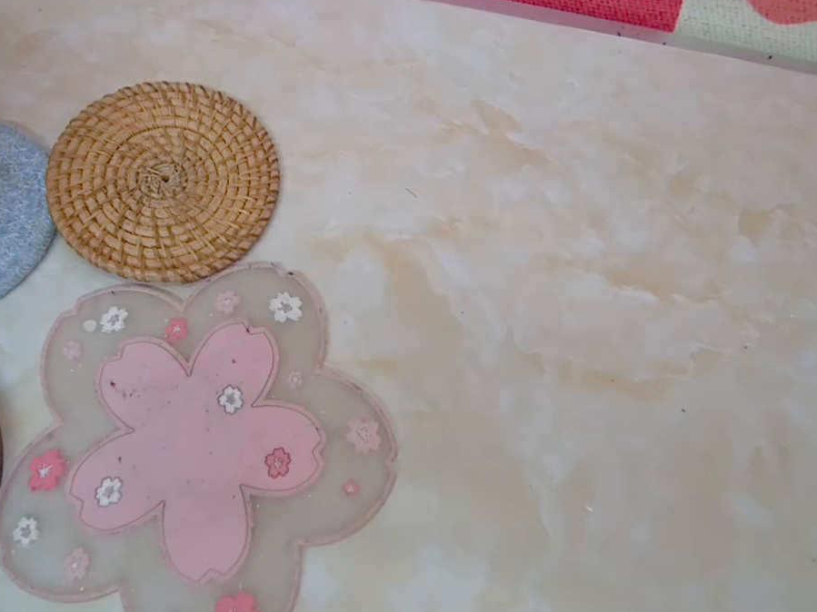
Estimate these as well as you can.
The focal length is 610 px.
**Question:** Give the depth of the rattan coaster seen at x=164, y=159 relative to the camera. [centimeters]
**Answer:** It's 29.8 cm away.

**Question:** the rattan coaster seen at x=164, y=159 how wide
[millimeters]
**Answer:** Something like 109 mm.

